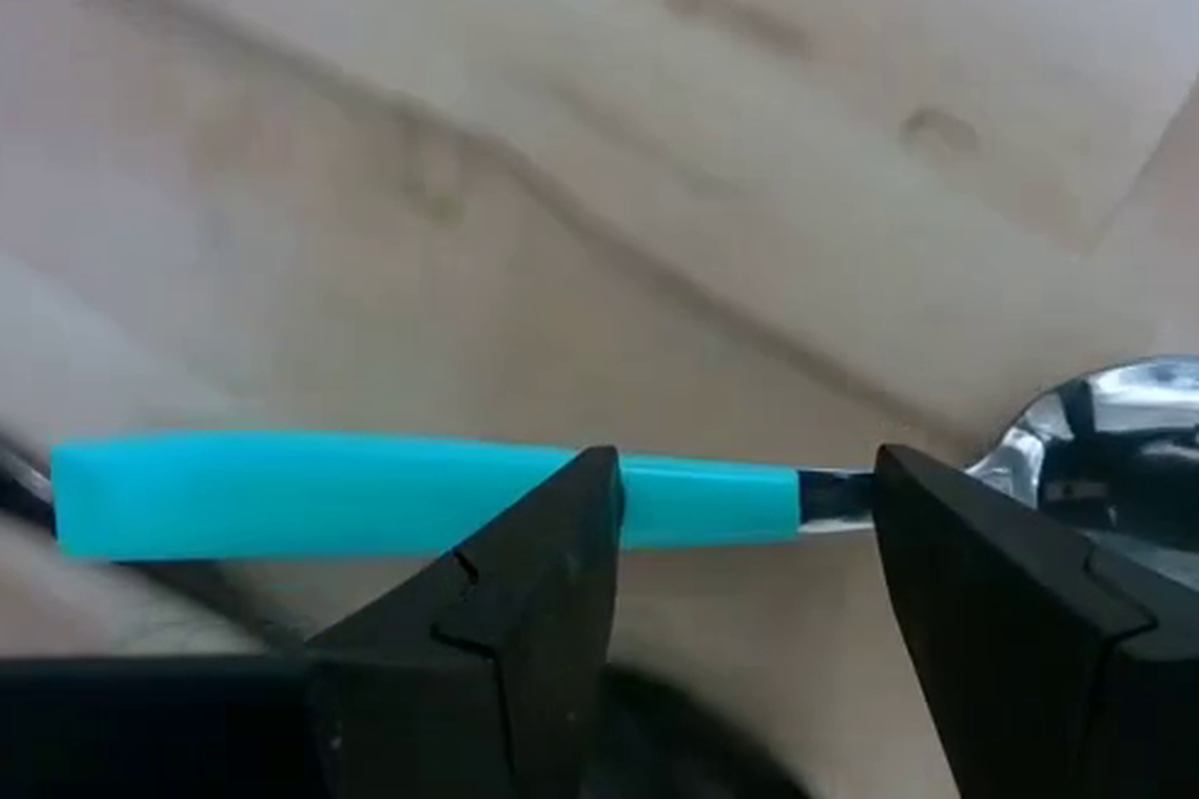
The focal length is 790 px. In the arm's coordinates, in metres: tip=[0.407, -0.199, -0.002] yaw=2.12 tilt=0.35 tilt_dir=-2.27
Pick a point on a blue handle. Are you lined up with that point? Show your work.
Blue handle: at (209, 494)
Where the gripper would land: (764, 492)
Offset right in the picture: about -0.077 m
Offset up in the picture: about -0.001 m
Picture right, in the arm's axes = (cos(yaw), sin(yaw)) = (cos(2.12), sin(2.12)) = (-0.522, 0.853)
Picture up, in the arm's axes = (-sin(yaw), cos(yaw)) = (-0.853, -0.522)
Move = offset right * picture right + offset up * picture up = -0.077 * (-0.522, 0.853) + (-0.001) * (-0.853, -0.522) = (0.041, -0.065) m
Goal = tip + move = (0.407, -0.199) + (0.041, -0.065) = (0.448, -0.264) m
Length of the move = sqrt(0.041^2 + (-0.065)^2) = 0.077 m
Lined up (within 0.02 m)? 0.077 >= 0.02, so no
